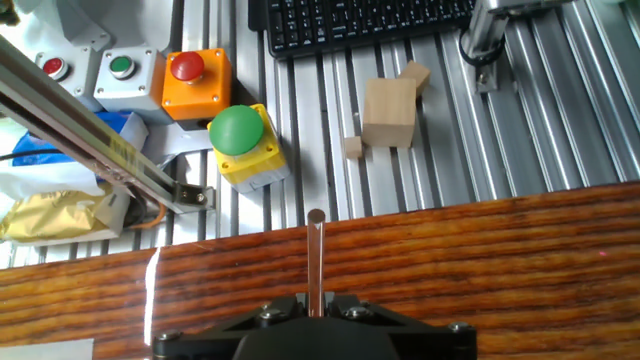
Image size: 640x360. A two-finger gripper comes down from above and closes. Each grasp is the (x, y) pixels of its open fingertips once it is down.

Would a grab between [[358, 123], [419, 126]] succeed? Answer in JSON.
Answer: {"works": true}

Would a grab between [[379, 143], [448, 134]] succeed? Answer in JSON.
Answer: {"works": false, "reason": "finger_hits_object"}

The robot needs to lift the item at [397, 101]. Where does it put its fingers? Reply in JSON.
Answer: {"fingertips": [[356, 121], [423, 117]]}

